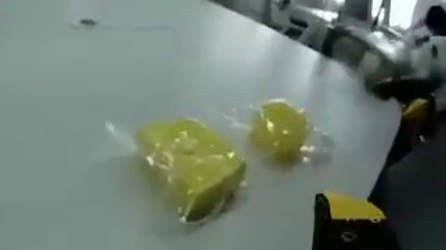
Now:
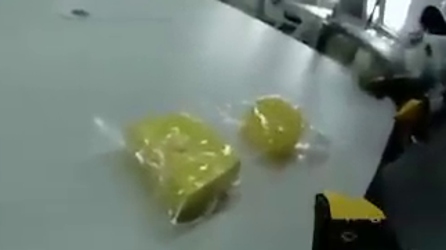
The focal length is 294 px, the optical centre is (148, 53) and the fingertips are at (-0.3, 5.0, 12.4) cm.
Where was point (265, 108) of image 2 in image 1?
[270, 112]
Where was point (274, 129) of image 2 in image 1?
[279, 132]
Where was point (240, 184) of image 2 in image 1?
[247, 185]
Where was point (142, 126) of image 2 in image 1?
[151, 131]
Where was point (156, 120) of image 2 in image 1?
[164, 125]
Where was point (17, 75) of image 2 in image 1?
[28, 84]
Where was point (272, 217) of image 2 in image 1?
[277, 216]
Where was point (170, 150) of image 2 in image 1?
[179, 153]
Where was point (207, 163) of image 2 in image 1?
[215, 165]
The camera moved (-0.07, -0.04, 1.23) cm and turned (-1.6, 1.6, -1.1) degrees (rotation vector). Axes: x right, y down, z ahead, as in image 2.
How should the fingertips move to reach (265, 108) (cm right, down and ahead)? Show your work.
Match in image 1: (270, 112)
Lens distortion: too large to triangulate
Depth ≈ 33.7 cm
Right of the camera ≈ 14.5 cm
Down from the camera ≈ 6.7 cm
Offset = (right, down, depth) − fingertips = (14.5, 6.7, 33.7) − (-0.3, 5.0, 12.4) = (14.8, 1.7, 21.3) cm
Between the fingers? no
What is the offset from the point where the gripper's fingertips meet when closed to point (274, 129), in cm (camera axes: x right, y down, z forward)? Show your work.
Match in image 1: (279, 132)
Lens distortion: too large to triangulate
Depth ≈ 31.5 cm
Right of the camera ≈ 14.8 cm
Down from the camera ≈ 8.9 cm
Offset = (right, down, depth) − fingertips = (14.8, 8.9, 31.5) − (-0.3, 5.0, 12.4) = (15.1, 3.9, 19.1) cm
Between the fingers? no
